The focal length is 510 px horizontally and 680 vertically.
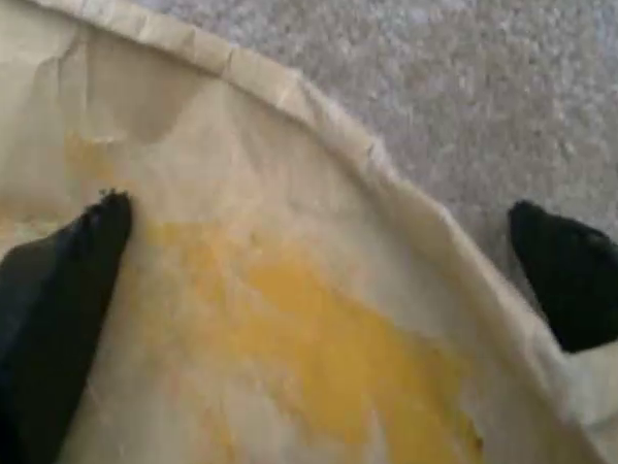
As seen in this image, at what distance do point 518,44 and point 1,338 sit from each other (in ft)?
0.432

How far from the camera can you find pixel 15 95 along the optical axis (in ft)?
0.423

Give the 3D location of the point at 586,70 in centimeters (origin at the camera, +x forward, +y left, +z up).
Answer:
(13.5, -7.3, 3.2)

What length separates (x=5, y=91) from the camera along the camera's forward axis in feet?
0.424

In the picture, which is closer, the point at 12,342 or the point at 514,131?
the point at 12,342

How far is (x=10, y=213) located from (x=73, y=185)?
17mm

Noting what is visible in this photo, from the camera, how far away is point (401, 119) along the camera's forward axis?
137 mm

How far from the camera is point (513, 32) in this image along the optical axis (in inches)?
5.45

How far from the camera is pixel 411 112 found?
13.5 cm

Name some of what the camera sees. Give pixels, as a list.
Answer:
- bag (249, 313)

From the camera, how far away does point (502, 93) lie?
13.5 cm

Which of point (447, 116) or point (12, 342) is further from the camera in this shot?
point (447, 116)

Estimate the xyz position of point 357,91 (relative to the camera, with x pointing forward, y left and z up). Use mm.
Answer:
(137, -13, 29)

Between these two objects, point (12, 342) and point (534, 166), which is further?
point (534, 166)

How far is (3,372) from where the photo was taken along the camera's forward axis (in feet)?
0.240

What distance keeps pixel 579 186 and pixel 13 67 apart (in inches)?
5.84

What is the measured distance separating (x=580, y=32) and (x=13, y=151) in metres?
0.153

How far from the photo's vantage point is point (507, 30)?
139 mm
